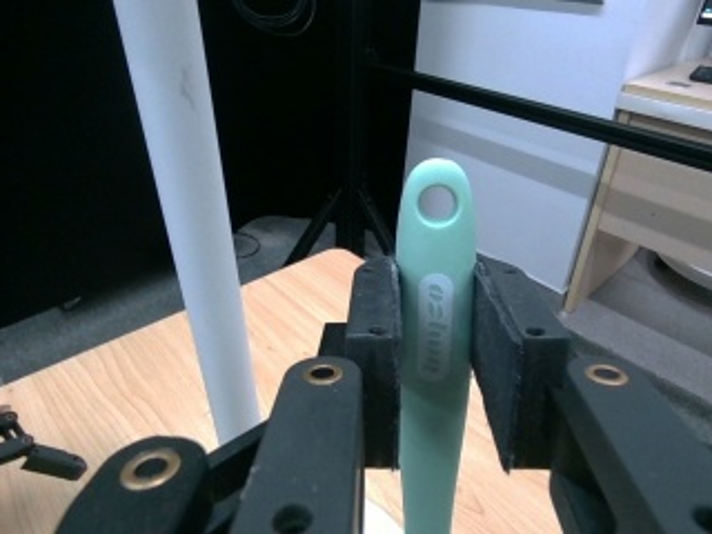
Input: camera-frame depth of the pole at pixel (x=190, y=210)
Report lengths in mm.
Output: I'd estimate 145 mm.
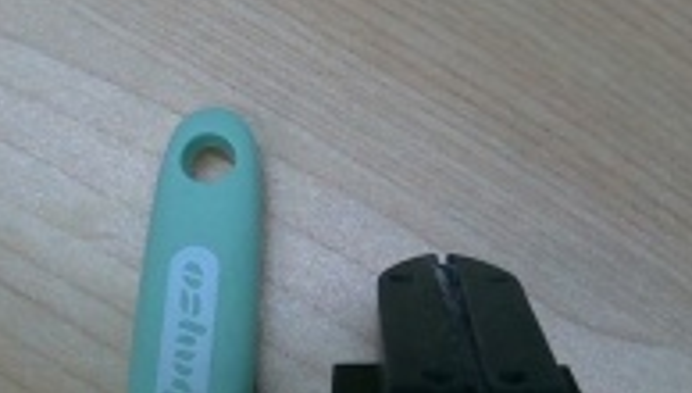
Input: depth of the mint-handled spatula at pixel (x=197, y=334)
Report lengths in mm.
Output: I'd estimate 107 mm.
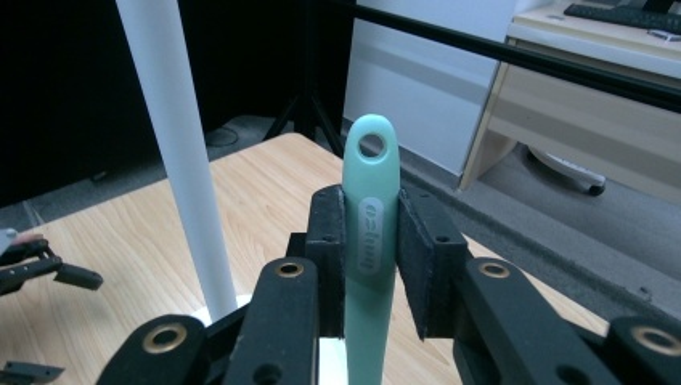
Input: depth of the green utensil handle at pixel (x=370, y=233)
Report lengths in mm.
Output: I'd estimate 104 mm.
